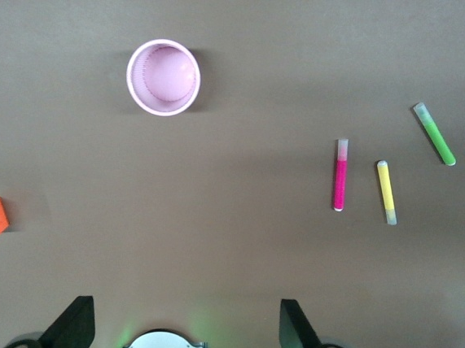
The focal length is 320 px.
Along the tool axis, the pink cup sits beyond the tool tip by thirteen inches.
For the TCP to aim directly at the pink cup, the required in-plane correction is two inches to the left and nine inches up.
